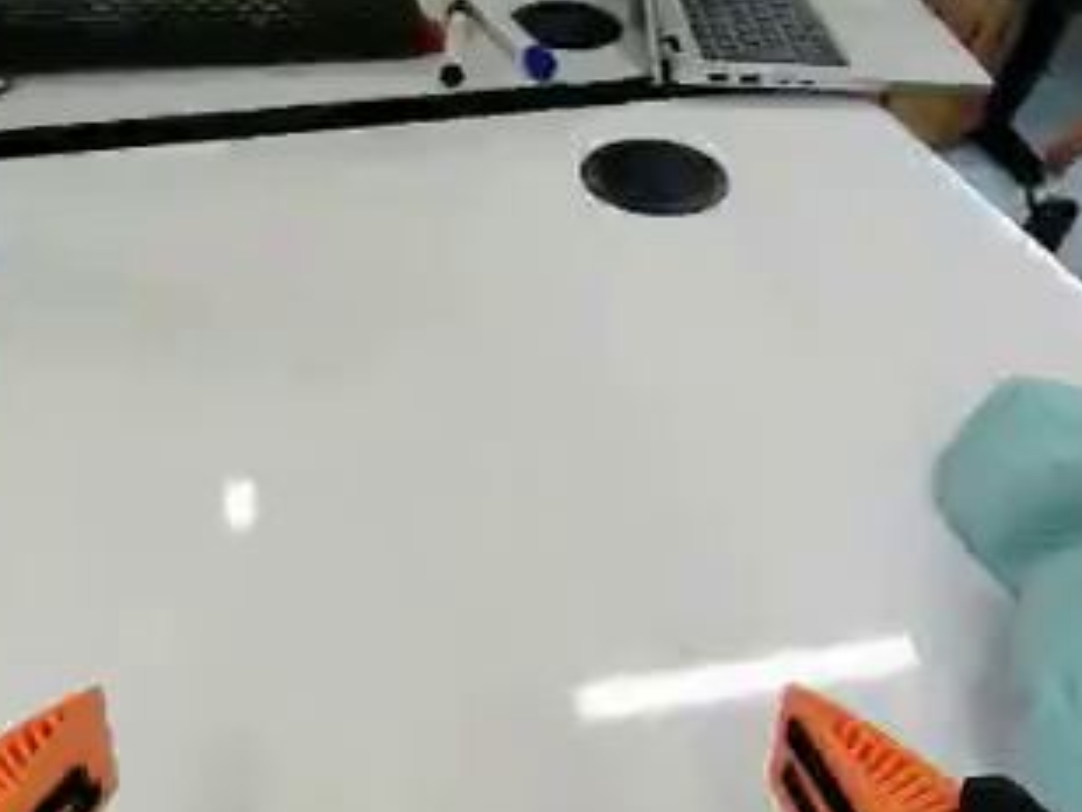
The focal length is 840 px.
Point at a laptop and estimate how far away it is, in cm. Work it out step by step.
Pixel: (761, 5)
Edge pixels: (653, 3), (933, 15)
Apparent size = √((933 − 653)² + (15 − 3)²) = 280 px
True size ≈ 21.6 cm
Distance from the camera = focal length × true size ÷ apparent size = 840 × 21.6 ÷ 280 = 64.8 cm
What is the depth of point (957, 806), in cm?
12.7
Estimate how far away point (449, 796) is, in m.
0.266
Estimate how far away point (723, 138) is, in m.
0.544
